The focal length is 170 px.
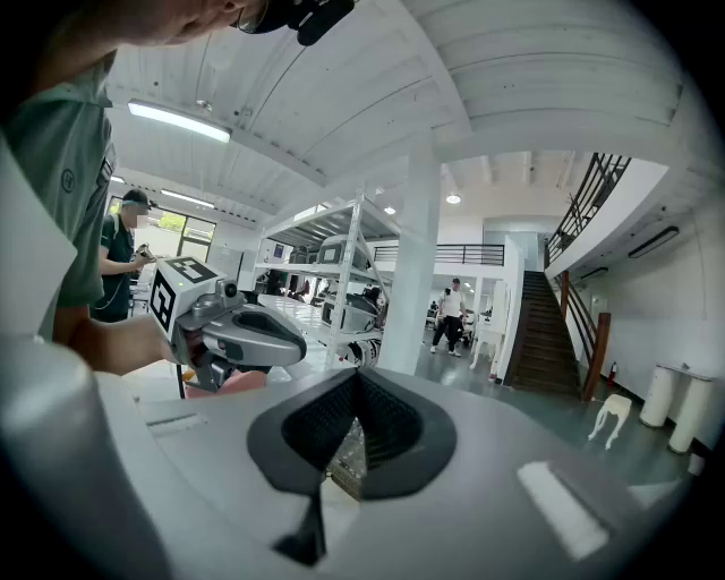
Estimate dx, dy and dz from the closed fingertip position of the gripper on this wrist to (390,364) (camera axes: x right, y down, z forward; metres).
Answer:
(0.246, 0.571, 1.158)

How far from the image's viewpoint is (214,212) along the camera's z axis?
4.021 meters

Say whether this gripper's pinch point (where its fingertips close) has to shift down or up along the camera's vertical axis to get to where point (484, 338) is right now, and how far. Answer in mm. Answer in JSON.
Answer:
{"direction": "down", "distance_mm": 963}

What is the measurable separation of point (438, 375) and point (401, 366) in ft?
5.865

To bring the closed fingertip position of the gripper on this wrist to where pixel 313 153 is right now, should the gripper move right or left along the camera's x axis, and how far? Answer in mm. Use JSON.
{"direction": "left", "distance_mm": 627}

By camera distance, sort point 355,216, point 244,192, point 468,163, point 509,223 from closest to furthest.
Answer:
point 355,216 → point 244,192 → point 468,163 → point 509,223

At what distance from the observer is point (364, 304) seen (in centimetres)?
136.7

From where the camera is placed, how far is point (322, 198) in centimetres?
251.8

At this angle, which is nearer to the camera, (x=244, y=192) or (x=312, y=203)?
(x=312, y=203)

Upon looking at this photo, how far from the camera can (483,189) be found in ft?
17.563

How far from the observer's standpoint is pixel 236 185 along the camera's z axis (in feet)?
9.338

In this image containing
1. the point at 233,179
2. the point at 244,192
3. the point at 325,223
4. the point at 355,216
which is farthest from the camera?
the point at 244,192

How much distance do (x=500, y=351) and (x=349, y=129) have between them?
4.106 metres

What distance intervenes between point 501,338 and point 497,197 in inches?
222.80

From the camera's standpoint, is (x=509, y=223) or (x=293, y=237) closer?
(x=293, y=237)

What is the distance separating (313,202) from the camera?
8.815 feet

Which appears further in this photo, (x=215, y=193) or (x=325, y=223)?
(x=215, y=193)

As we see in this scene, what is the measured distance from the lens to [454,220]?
6.413 metres

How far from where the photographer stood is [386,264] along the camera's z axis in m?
8.023

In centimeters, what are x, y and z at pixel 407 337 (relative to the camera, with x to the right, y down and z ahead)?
(34.9, 38.4, 120.6)

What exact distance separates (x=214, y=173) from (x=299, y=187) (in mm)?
1791

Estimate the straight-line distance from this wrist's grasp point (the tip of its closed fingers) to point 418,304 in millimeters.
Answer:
1191

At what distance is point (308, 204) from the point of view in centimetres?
276.3

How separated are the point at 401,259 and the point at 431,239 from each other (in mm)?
284

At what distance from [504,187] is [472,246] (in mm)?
2644

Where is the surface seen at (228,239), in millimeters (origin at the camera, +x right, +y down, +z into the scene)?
(-4071, -1404, 4459)

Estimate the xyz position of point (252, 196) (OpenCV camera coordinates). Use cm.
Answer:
(-249.7, -205.1, 333.7)
